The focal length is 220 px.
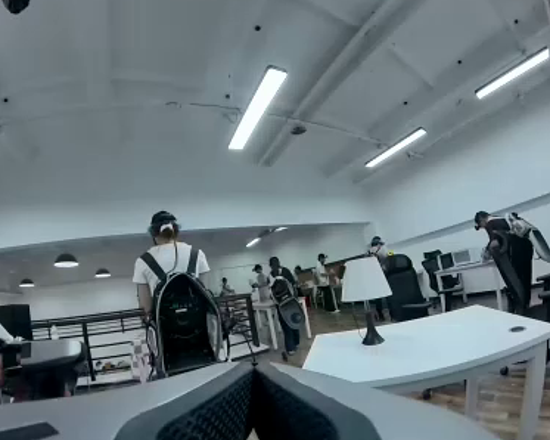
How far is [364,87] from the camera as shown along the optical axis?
10.157ft

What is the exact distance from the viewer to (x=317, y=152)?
462.3cm

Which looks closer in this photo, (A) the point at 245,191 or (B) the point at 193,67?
(B) the point at 193,67

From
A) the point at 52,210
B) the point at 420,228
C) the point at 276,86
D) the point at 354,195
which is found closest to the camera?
the point at 276,86

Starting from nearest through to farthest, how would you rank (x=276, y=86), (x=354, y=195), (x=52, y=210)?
1. (x=276, y=86)
2. (x=52, y=210)
3. (x=354, y=195)

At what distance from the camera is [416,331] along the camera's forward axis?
2.859 feet

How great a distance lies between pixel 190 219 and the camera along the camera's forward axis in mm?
3598

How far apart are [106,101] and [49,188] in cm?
175.5

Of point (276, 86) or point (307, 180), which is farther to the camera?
point (307, 180)

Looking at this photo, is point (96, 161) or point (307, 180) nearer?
point (96, 161)

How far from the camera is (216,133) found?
3.705 metres

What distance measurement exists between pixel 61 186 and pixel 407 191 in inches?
265.00

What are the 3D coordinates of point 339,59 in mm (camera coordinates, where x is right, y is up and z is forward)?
(817, 1986, 2519)

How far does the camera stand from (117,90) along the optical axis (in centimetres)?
246.3

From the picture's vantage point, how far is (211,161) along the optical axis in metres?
4.061

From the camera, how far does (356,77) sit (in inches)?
114.51

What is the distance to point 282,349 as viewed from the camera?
10.895 ft

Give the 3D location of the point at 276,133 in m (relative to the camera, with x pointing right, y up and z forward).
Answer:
(0.039, 1.535, 3.945)

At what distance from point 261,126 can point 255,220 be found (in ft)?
5.436

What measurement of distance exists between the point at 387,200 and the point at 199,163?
4295 millimetres

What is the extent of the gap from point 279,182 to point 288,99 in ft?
5.713

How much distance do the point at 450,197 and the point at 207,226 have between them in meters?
4.684

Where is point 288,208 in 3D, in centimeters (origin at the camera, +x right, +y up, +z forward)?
(27.0, 22.8, 457.8)
